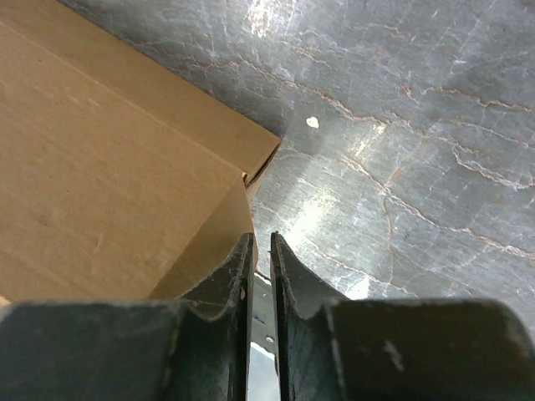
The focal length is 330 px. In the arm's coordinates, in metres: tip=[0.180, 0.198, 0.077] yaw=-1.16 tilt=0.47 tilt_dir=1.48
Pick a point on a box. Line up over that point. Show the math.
Box: pixel (129, 169)
Where the gripper would land: (306, 167)
Gap right in the image: about -0.056 m
Gap up in the image: about 0.032 m
Image right, in the arm's axes = (cos(yaw), sin(yaw)) = (cos(-1.16), sin(-1.16)) = (0.399, -0.917)
Image up, in the arm's axes = (-sin(yaw), cos(yaw)) = (0.917, 0.399)
Move = gap right * image right + gap up * image up = -0.056 * (0.399, -0.917) + 0.032 * (0.917, 0.399) = (0.007, 0.064) m
Goal = tip + move = (0.180, 0.198) + (0.007, 0.064) = (0.187, 0.262) m
Distance to move = sqrt(0.007^2 + 0.064^2) = 0.064 m
Lined up before moving (within 0.02 m)? 0.064 >= 0.02, so no
